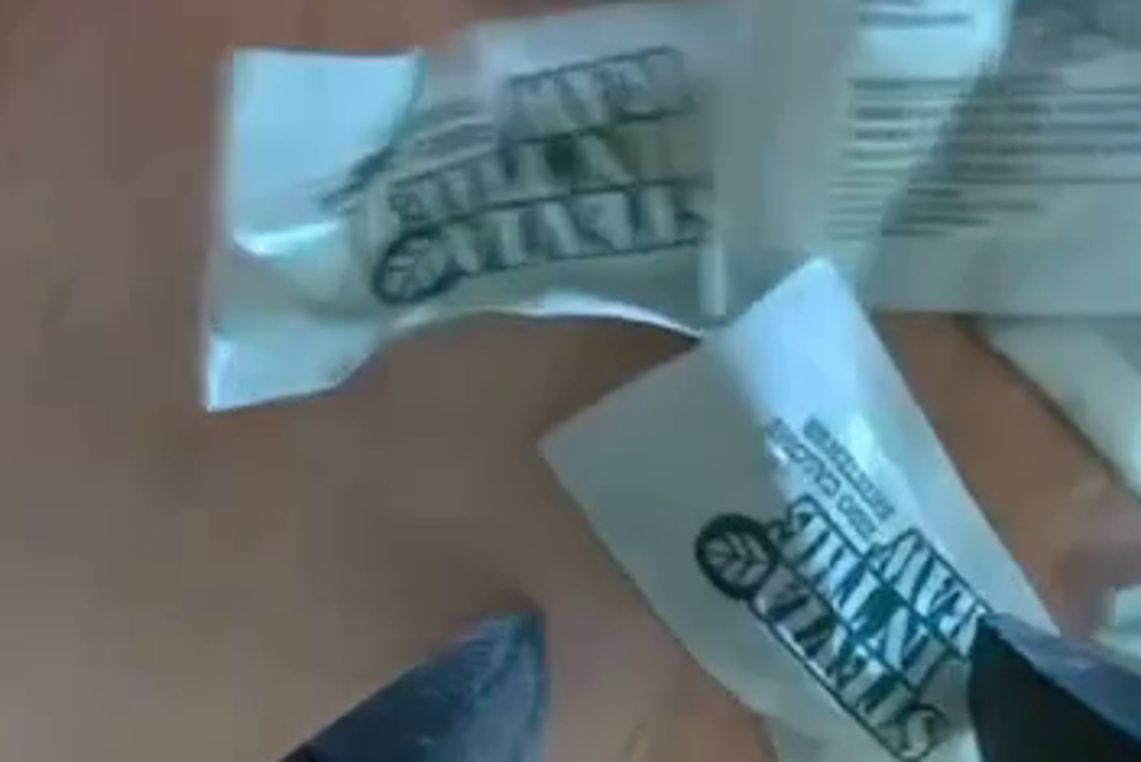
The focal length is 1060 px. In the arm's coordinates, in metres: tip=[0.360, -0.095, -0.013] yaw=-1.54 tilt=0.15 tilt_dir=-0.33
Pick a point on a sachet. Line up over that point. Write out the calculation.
Sachet: at (837, 630)
Going straight down, the gripper lands at: (766, 653)
Error right in the picture ≈ 0.006 m
Error up in the picture ≈ 0.004 m
Picture right, in the arm's axes = (cos(yaw), sin(yaw)) = (cos(-1.54), sin(-1.54)) = (0.031, -1.000)
Picture up, in the arm's axes = (-sin(yaw), cos(yaw)) = (1.000, 0.031)
Move = error right × picture right + error up × picture up = 0.006 × (0.031, -1.000) + 0.004 × (1.000, 0.031) = (0.004, -0.006) m
Goal = tip + move = (0.360, -0.095) + (0.004, -0.006) = (0.364, -0.101) m
Distance to move = √(0.004² + (-0.006)²) = 0.007 m
Already lined up (within 0.02 m)? 0.007 < 0.02, so yes
